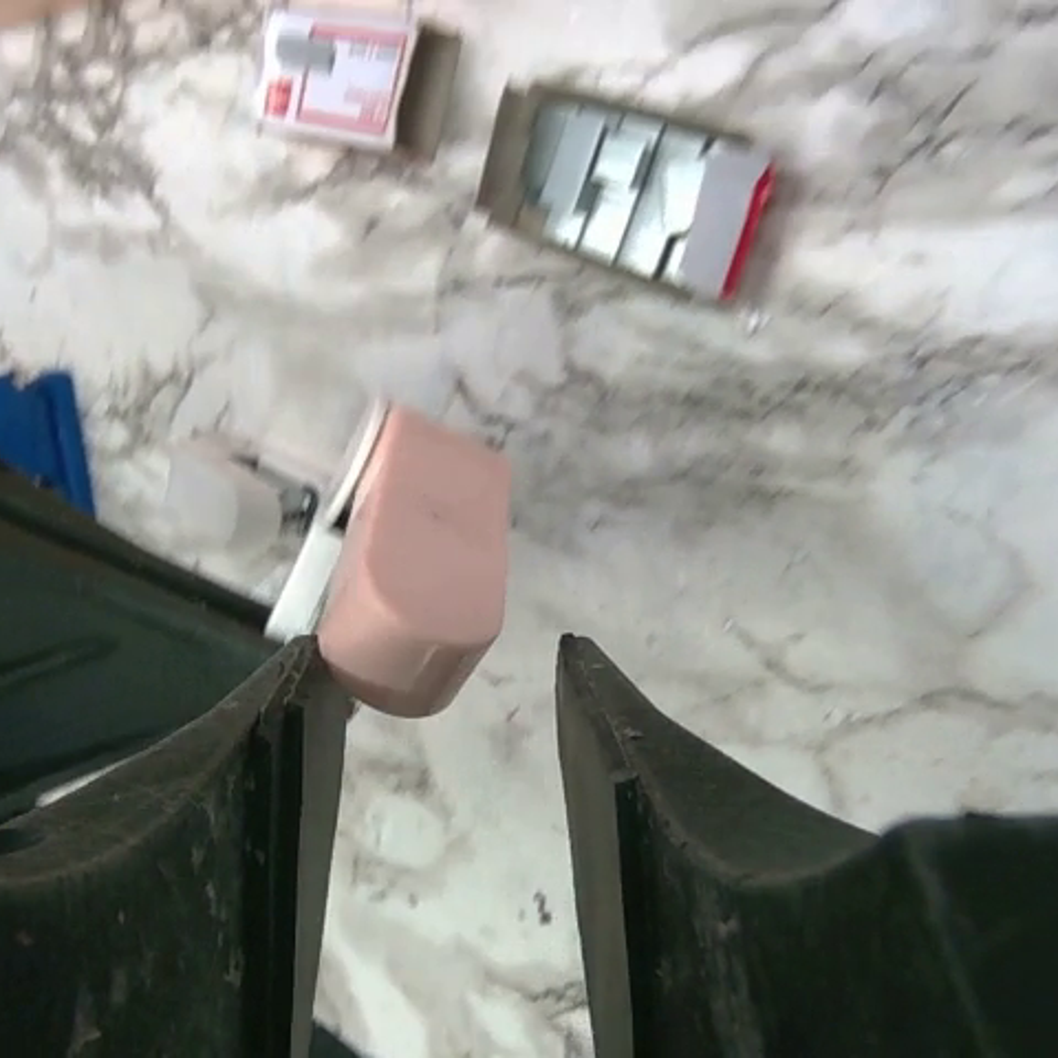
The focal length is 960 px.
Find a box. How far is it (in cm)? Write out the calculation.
Position in the image: (622, 186)
Edge pixels: (600, 265), (647, 111)
Apparent size = √((647 − 600)² + (265 − 111)²) = 161 px
Physical size ≈ 3.9 cm
Depth = focal length × physical size ÷ apparent size = 960 × 3.9 ÷ 161 = 23.3 cm
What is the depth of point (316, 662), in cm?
13.2
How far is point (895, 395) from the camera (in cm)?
21.9
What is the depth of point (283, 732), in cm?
10.3
